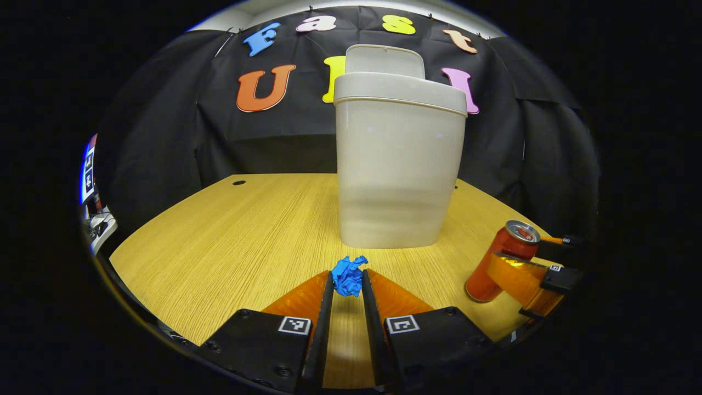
Query: What distance is the blue crumpled paper at (347, 276) from the camera at?
Result: 133mm.
Query: In this picture, how far from the camera is pixel (396, 229)?
Result: 250mm.
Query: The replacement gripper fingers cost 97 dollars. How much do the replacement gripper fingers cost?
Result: They cost 97 dollars.
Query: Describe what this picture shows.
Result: A gripper holds a crumpled blue item in front of a pale bin on a table, with a red can held by another gripper on the right and colourful letters on a black curtain behind.
Query: Say how far the blue crumpled paper at (347, 276) is from pixel (323, 144).
Result: 592mm.
Query: How far from the camera would you say the white desktop garbage bin at (397, 164) is?
Result: 206mm.
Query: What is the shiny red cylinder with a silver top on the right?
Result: It is a drink can.
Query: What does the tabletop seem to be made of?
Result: Wood or wood-effect board
